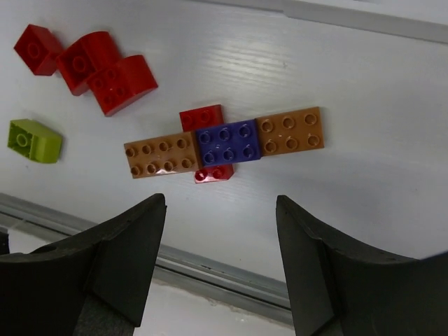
To reach the lime green brick seen at (31, 139) in this image, which way should the red square plastic brick seen at (38, 47) go vertically?

Down

Quick one: left or right to back the gripper off from the lime green brick seen at (31, 139)?

Right

Moving left or right — which one takes the gripper toward the red square plastic brick seen at (38, 47)?

Left

